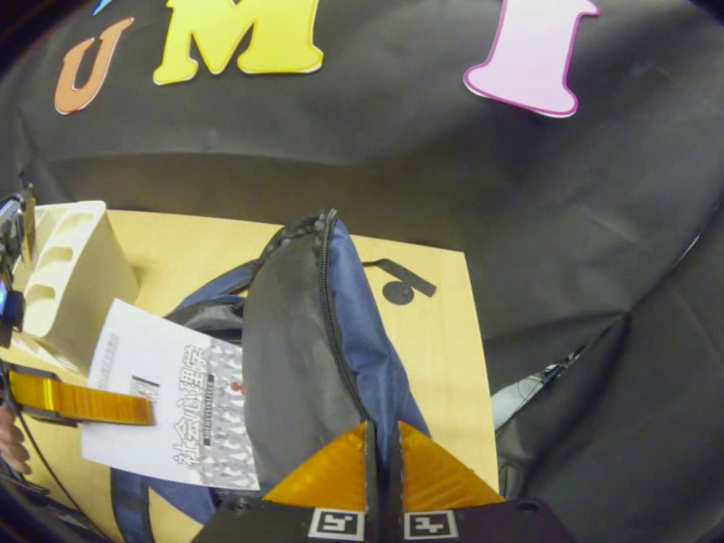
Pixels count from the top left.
Find the depth of the spot at (518, 446).
0.926 m
Find the depth of the spot at (276, 305).
0.179 m
which is deeper the spot at (583, 328) or the spot at (518, 401)
the spot at (518, 401)
In this image, which is closer: the spot at (174, 519) or the spot at (575, 516)?
the spot at (174, 519)
How far does the camera sit from the spot at (171, 168)?
0.560 m
